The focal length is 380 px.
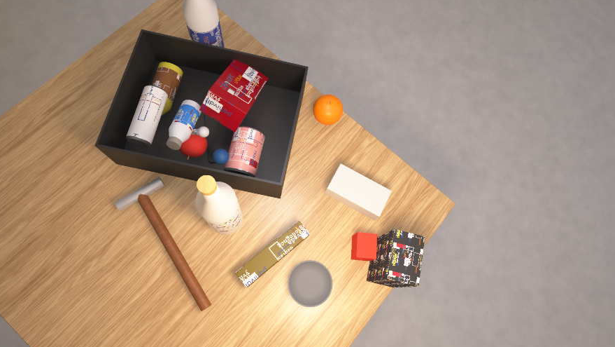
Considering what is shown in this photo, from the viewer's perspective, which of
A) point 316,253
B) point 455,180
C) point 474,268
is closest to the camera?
point 316,253

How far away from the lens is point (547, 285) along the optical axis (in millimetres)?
1593

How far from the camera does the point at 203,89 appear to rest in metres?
0.982

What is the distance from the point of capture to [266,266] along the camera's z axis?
826 millimetres

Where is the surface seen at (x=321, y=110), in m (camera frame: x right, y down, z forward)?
(0.035, -0.155, 0.929)

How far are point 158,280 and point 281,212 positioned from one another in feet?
1.023

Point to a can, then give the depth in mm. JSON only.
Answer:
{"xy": [147, 116], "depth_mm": 829}

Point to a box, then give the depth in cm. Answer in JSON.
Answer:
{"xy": [234, 94], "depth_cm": 84.3}

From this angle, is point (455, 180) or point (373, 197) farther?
point (455, 180)

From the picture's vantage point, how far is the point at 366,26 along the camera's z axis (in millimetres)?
1904

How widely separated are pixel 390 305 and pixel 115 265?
106.1 centimetres

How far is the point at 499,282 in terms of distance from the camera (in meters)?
1.577

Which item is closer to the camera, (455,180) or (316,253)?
(316,253)

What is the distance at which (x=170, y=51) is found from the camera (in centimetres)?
94.1

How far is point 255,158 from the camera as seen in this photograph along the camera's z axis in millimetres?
872

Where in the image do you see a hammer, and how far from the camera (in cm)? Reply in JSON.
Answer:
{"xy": [164, 237], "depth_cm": 84.0}

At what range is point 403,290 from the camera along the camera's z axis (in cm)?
153.0

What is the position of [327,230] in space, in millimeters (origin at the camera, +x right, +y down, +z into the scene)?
(49, 138, 904)

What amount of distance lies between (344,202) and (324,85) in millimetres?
991

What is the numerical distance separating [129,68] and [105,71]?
16.8 centimetres

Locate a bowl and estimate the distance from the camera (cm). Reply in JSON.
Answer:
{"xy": [310, 283], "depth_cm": 86.0}
